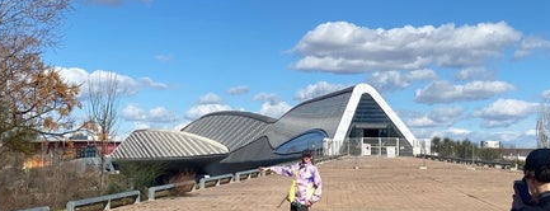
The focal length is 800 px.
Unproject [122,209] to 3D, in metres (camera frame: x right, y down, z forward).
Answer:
(-3.71, 2.52, 19.98)

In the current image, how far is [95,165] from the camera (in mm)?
51391

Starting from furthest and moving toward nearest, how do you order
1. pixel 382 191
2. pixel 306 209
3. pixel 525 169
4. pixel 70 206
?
1. pixel 382 191
2. pixel 70 206
3. pixel 306 209
4. pixel 525 169

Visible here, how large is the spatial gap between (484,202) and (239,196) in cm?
774

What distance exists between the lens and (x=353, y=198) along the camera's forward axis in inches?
936

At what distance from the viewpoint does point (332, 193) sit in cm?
2639

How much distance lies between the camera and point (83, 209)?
67.8 feet

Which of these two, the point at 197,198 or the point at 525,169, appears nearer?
the point at 525,169

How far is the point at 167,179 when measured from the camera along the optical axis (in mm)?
62135

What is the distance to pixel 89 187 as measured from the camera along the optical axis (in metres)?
35.4

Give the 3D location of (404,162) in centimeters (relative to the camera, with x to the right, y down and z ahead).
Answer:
(1055, 461, 6506)

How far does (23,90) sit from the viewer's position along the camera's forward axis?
13.7 metres

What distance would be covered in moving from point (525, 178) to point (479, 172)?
4315 cm

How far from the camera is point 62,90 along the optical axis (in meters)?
25.3

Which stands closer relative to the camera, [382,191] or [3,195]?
[3,195]

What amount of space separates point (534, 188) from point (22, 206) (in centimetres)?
1930

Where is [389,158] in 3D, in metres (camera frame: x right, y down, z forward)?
(11.36, 5.24, 79.43)

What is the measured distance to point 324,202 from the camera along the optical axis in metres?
22.1

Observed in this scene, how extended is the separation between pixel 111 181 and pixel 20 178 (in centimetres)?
1539

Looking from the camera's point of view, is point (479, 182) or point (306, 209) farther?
point (479, 182)

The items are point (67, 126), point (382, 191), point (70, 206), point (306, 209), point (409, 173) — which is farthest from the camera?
point (409, 173)

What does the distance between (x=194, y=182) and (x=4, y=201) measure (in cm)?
1134

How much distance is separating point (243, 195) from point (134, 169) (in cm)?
972
